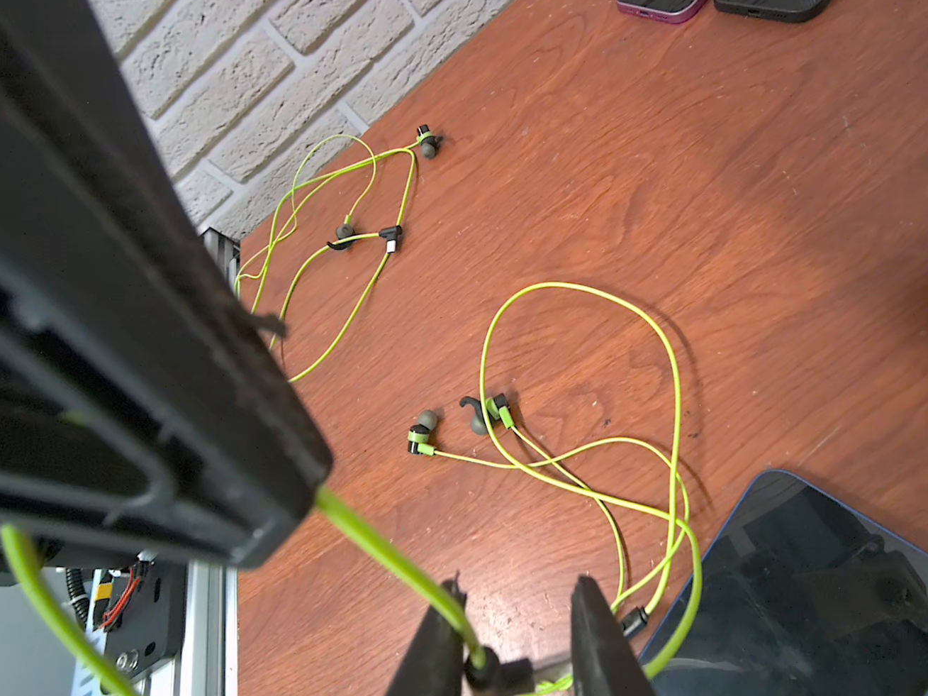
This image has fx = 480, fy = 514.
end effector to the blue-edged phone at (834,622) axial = 1.6 in.
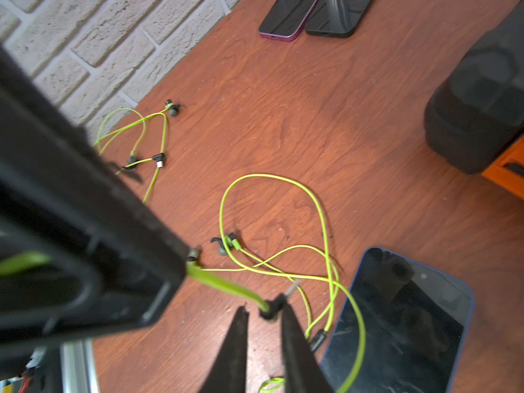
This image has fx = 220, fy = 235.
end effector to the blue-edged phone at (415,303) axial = 1.7 in.
